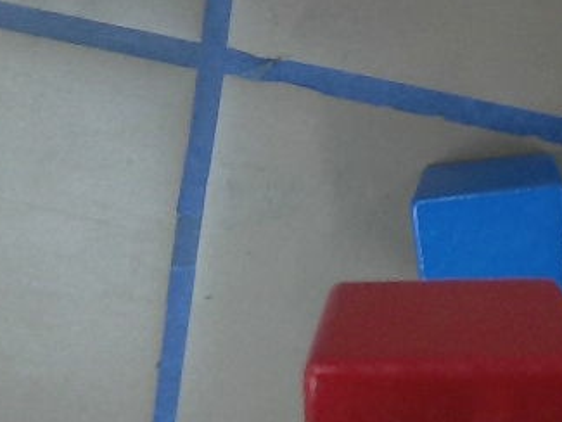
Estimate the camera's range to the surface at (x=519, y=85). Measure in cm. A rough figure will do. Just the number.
28
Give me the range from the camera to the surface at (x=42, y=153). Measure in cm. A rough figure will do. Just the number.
33
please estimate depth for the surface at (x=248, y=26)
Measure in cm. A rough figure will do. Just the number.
30
